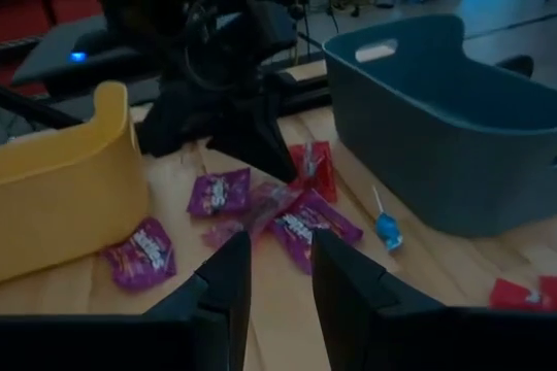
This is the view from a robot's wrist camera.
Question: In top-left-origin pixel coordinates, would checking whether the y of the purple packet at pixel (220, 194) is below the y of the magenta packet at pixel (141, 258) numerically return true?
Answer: Yes

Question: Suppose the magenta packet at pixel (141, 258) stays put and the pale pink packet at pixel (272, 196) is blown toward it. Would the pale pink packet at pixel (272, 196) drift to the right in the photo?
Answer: No

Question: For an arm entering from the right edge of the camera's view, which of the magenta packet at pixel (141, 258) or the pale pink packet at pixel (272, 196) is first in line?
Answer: The pale pink packet

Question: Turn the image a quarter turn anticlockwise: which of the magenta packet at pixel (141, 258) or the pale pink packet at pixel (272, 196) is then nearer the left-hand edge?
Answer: The pale pink packet

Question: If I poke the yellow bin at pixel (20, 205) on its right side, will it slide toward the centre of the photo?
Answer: No

